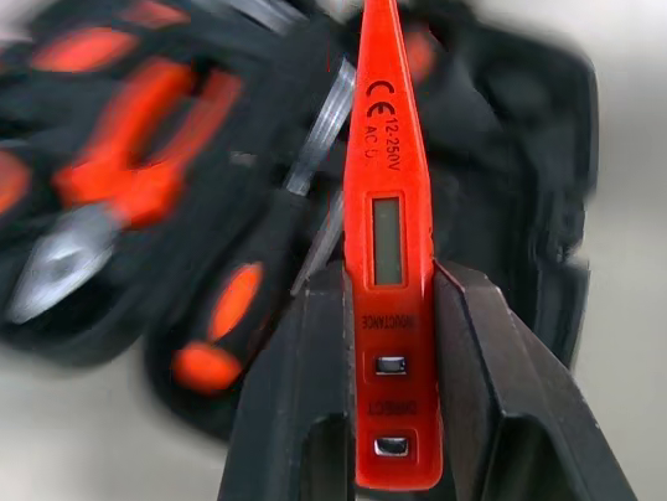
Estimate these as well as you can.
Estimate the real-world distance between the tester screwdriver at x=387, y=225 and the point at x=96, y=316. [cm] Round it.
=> Around 12 centimetres, point to point.
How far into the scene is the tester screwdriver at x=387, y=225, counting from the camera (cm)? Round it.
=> Looks like 9 centimetres.
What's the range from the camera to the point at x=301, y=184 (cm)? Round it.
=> The camera is 20 centimetres from the point at x=301, y=184.
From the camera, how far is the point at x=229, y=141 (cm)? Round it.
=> I'd estimate 20 centimetres.
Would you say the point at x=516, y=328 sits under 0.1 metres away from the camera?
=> yep
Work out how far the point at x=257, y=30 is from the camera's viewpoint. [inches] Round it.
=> It's roughly 10 inches from the lens.
